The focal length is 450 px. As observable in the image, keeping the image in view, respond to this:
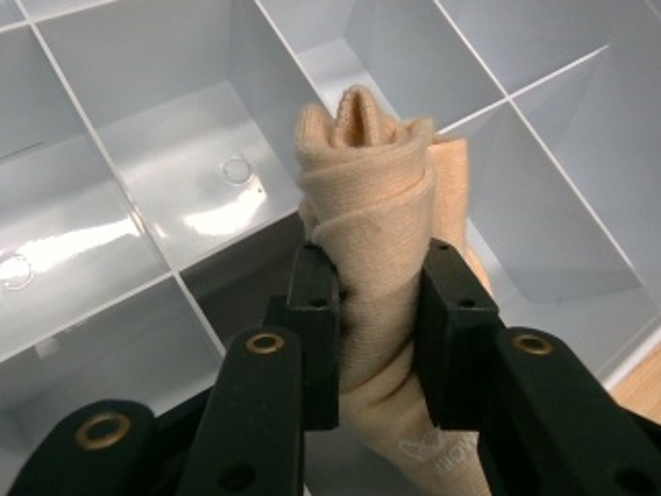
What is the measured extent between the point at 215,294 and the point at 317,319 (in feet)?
0.307

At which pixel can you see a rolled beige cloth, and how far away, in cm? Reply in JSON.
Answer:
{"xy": [376, 195], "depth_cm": 8.1}

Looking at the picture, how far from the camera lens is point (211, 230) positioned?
0.169 m

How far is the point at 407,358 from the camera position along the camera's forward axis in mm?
94

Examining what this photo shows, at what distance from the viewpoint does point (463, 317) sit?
7.4 cm

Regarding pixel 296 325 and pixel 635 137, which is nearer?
pixel 296 325

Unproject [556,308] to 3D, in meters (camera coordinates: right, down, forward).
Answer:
(0.087, 0.023, 0.172)

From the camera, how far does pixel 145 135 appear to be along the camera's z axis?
0.174 m

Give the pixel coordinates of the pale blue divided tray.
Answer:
(96, 156)

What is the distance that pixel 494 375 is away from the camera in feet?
0.230

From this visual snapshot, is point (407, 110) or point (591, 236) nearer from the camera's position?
point (591, 236)

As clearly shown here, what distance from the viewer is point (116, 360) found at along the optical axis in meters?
0.149

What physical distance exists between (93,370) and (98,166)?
0.243ft

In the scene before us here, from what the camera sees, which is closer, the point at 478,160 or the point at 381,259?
the point at 381,259

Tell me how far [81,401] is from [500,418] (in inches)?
5.18

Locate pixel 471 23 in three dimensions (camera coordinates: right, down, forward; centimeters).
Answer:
(6.9, -10.9, 21.8)

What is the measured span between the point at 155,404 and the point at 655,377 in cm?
21.3

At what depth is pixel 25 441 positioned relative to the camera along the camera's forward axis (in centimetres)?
13.6

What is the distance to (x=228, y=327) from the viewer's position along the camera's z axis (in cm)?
16.0
